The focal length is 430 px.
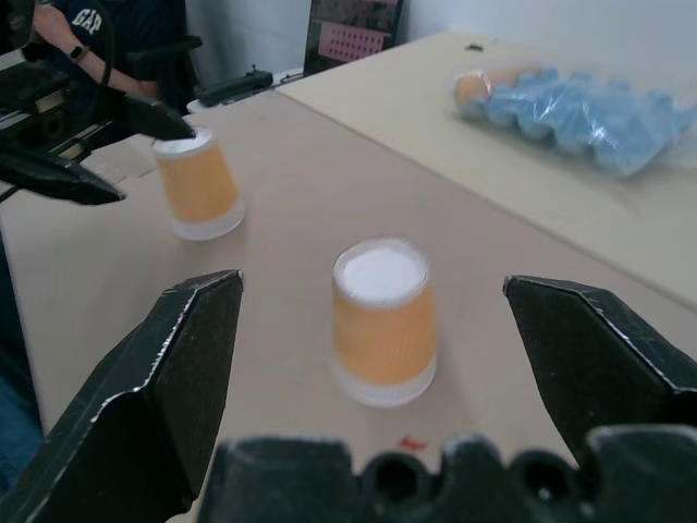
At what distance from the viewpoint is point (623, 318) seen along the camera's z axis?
69 millimetres

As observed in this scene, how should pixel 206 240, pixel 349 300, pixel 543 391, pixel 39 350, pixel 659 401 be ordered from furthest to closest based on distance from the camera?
pixel 206 240 > pixel 39 350 > pixel 349 300 > pixel 543 391 > pixel 659 401

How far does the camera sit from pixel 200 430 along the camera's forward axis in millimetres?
69

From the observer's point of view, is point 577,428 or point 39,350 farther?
point 39,350

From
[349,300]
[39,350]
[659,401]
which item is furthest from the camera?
[39,350]

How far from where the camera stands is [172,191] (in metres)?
0.380

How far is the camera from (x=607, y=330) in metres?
0.068

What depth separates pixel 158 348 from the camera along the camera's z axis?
0.063 metres

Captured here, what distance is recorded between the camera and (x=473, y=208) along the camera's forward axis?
405 mm

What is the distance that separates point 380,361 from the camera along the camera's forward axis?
0.254 metres

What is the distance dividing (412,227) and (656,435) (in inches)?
13.55

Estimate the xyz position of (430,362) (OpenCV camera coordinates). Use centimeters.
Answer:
(5.6, 6.5, 27.3)

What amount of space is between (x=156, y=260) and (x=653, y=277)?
40.4 cm

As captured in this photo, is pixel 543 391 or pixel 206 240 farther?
pixel 206 240

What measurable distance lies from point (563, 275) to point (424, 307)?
148 millimetres

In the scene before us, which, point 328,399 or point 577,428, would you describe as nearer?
point 577,428

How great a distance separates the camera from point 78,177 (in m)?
0.232

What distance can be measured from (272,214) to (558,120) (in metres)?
0.303

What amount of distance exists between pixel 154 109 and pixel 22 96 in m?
0.112

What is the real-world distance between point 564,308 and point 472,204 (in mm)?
347

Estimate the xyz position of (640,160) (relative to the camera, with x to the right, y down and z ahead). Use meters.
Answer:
(0.285, -0.095, 0.404)

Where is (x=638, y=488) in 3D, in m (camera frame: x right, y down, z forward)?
(0.032, 0.025, 0.046)

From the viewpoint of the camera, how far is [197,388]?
0.070 m
